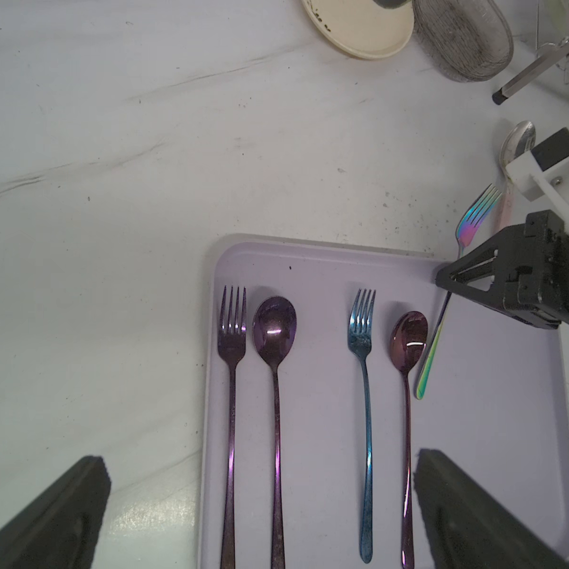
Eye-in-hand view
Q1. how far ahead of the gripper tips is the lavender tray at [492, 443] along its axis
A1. Roughly 15.4 cm ahead of the tips.

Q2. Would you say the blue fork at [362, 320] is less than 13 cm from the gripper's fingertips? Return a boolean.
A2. False

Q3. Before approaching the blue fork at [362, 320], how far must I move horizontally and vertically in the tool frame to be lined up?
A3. The alignment correction needed for the blue fork at [362, 320] in the gripper frame is 11.5 cm to the right and 7.6 cm down.

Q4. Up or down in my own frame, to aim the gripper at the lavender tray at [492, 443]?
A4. Shift down.

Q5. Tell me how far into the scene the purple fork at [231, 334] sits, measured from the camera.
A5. 26.0 cm from the camera.

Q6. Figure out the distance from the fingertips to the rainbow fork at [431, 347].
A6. Something like 29.3 cm.

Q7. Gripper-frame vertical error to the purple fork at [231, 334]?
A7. The TCP, moving up or down in gripper coordinates to center on the purple fork at [231, 334], needs to go 6.5 cm down.

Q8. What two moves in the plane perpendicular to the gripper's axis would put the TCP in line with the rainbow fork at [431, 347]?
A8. Shift 19.1 cm to the right and 10.9 cm down.

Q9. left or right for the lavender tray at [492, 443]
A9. Looks like right.

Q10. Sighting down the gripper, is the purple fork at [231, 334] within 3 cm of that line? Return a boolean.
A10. False

